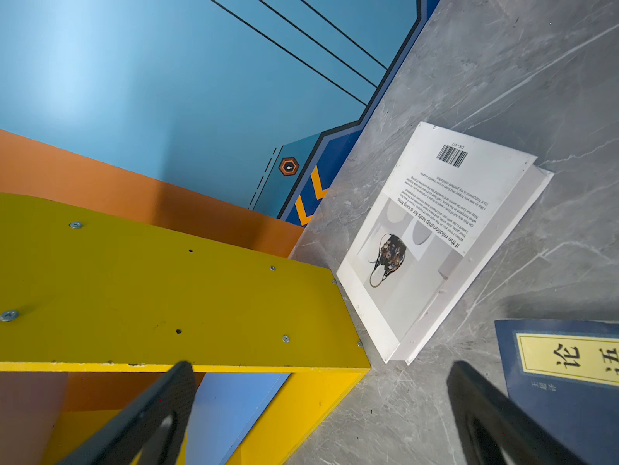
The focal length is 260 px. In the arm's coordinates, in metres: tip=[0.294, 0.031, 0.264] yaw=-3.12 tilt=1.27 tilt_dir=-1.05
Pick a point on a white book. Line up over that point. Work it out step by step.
White book: pixel (461, 189)
Where the gripper would land: (566, 378)
Error right in the picture ≈ -0.018 m
Error up in the picture ≈ 0.174 m
Picture right, in the arm's axes = (cos(yaw), sin(yaw)) = (cos(-3.12), sin(-3.12)) = (-1.000, -0.022)
Picture up, in the arm's axes = (-sin(yaw), cos(yaw)) = (0.022, -1.000)
Move = error right * picture right + error up * picture up = -0.018 * (-1.000, -0.022) + 0.174 * (0.022, -1.000) = (0.022, -0.174) m
Goal = tip + move = (0.294, 0.031) + (0.022, -0.174) = (0.316, -0.143) m
Distance to move = sqrt(0.022^2 + (-0.174)^2) = 0.175 m
Lined up already (within 0.02 m)? 0.175 >= 0.02, so no
